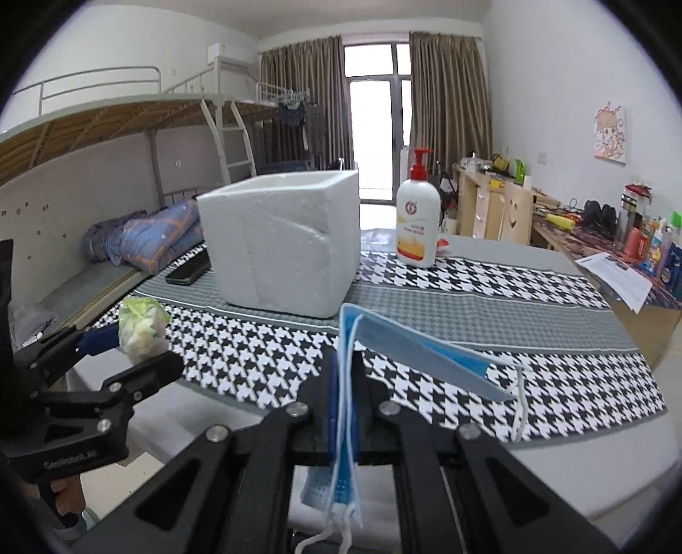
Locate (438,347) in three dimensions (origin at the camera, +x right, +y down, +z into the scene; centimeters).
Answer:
(4.9, 2.9, 12.5)

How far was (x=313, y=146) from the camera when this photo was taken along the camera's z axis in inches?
124.24

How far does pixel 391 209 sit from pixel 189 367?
11.683 ft

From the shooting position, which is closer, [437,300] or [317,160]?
[437,300]

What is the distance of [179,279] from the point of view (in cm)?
41.5

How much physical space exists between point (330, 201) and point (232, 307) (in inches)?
8.34

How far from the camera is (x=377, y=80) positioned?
2.806m

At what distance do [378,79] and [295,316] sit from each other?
395.5 centimetres

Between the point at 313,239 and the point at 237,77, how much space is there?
4.034 metres

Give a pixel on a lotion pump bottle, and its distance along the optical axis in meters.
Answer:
[417, 225], 0.395 meters

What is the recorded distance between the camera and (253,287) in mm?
325

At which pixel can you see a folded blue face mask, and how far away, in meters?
(408, 349), 0.124 meters

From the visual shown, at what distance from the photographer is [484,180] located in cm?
164.2

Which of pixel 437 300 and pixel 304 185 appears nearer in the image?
pixel 437 300

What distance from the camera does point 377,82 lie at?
2834mm

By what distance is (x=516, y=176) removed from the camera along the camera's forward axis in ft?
6.066

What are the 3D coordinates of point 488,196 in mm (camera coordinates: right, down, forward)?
(950, -609, 1417)

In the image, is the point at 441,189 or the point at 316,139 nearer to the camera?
the point at 441,189

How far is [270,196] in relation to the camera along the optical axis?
25.4 cm
